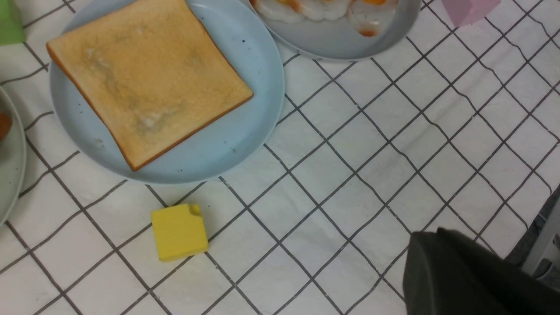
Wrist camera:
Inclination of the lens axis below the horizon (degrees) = 71
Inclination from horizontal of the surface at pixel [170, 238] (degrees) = 3
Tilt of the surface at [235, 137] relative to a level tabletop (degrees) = 1
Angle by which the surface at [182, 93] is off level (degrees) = 6
